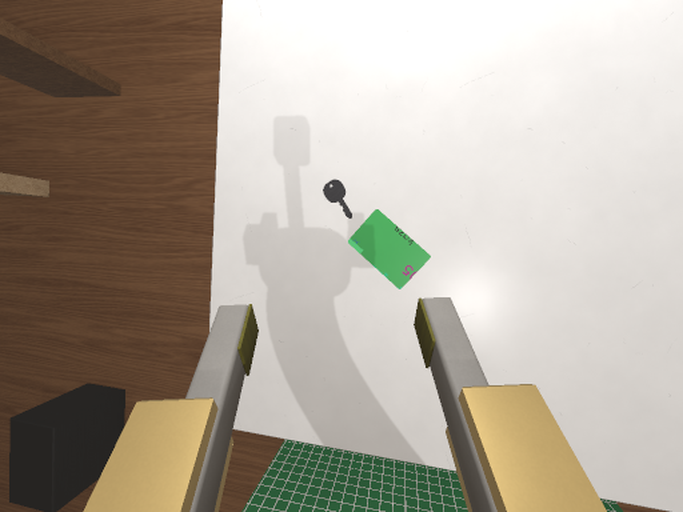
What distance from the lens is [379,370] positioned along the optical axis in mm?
390

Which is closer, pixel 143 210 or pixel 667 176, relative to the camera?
pixel 667 176

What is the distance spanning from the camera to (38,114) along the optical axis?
4.502 ft

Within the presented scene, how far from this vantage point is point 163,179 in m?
1.271

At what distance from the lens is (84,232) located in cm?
135.3

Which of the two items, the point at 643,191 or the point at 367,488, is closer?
the point at 643,191

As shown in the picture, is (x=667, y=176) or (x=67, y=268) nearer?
(x=667, y=176)

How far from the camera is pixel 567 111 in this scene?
340mm

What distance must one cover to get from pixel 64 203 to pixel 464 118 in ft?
5.443

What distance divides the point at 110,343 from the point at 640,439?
5.422 feet

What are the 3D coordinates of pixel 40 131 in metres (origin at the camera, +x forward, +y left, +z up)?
(1.373, 1.287, 0.534)

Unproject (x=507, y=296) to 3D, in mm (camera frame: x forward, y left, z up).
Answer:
(359, -186, -46)

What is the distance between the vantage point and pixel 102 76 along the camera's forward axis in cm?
120.5

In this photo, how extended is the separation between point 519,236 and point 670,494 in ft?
1.018

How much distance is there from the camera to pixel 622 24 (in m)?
0.327

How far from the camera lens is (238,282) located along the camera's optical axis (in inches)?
16.56

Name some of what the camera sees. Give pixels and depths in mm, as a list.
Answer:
- key (336, 195): 388 mm
- card (388, 248): 381 mm

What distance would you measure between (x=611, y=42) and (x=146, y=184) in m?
1.431
